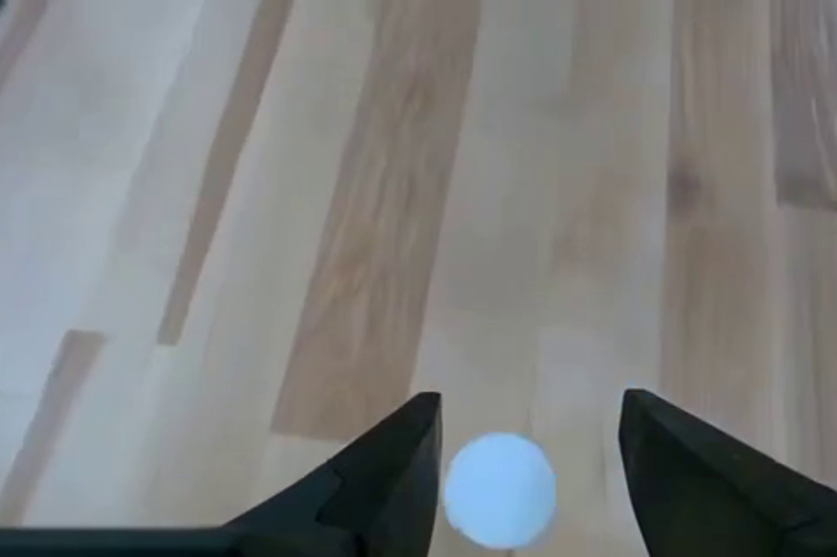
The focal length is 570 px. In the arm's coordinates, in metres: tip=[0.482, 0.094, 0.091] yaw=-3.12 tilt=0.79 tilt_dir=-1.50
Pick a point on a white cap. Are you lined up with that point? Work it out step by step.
White cap: at (500, 489)
Spot straight below the gripper: (531, 447)
Gap right in the picture ≈ -0.007 m
Gap up in the picture ≈ -0.010 m
Picture right, in the arm's axes = (cos(yaw), sin(yaw)) = (cos(-3.12), sin(-3.12)) = (-1.000, -0.022)
Picture up, in the arm's axes = (-sin(yaw), cos(yaw)) = (0.022, -1.000)
Move = gap right · picture right + gap up · picture up = -0.007 · (-1.000, -0.022) + (-0.010) · (0.022, -1.000) = (0.007, 0.010) m
Goal = tip + move = (0.482, 0.094) + (0.007, 0.010) = (0.489, 0.104) m
Length of the move = √(0.007² + 0.010²) = 0.012 m
Lined up (within 0.02 m)? 0.012 < 0.02, so yes
